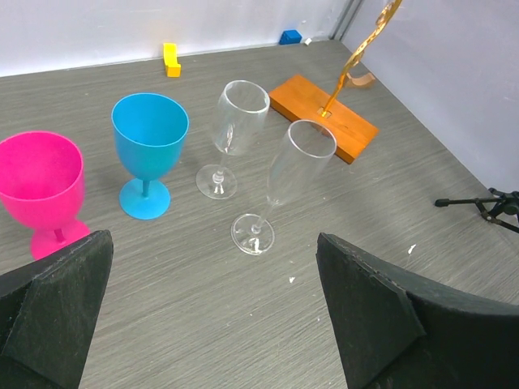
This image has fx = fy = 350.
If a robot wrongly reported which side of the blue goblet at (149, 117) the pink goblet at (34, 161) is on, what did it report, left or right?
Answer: Right.
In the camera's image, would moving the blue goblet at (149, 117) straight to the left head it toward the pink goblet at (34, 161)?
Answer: Yes.
